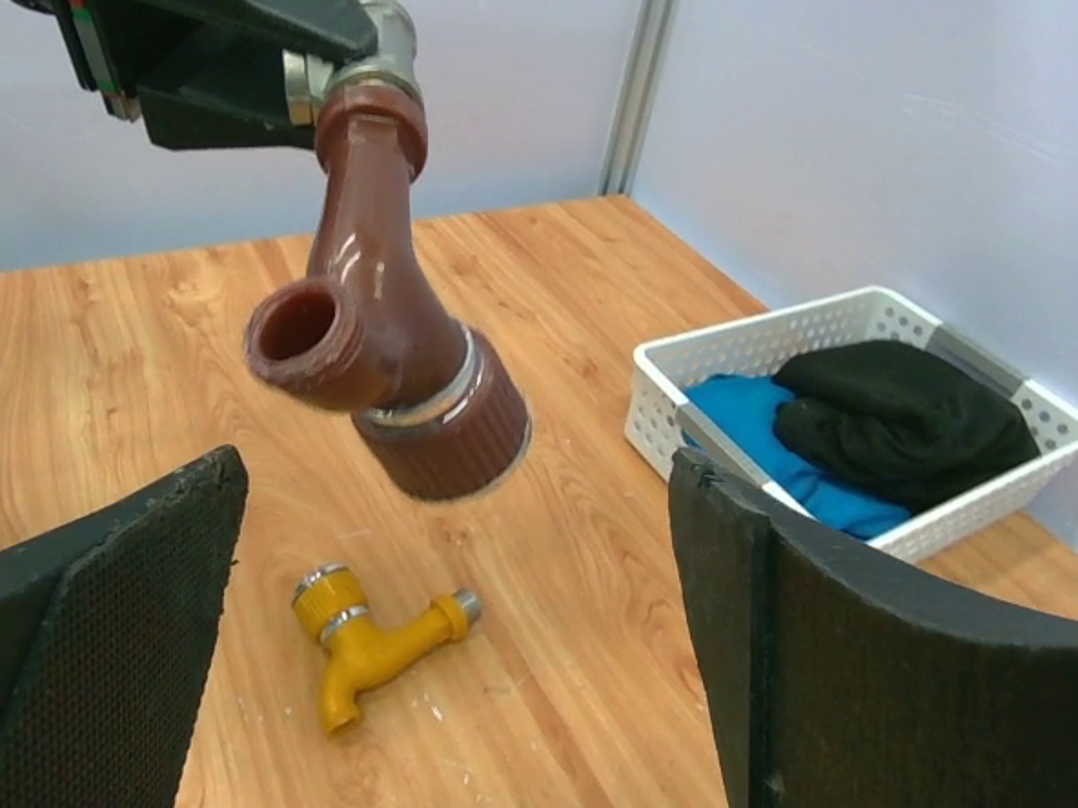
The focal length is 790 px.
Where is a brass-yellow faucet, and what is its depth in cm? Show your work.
Position in the image: (370, 652)
Edge pixels: (327, 566), (404, 668)
Apparent size = sqrt((404 - 327)**2 + (668 - 566)**2) = 128 px
Actual size ~ 7.0 cm
Distance = focal length * actual size / apparent size = 790 * 7.0 / 128 = 43.2 cm
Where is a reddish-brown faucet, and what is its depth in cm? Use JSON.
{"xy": [359, 344], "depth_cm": 12.4}
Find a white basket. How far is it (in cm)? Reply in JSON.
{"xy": [745, 344], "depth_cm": 63.5}
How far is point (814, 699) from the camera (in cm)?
8.0
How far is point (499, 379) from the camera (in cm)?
17.4
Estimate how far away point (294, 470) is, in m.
0.547
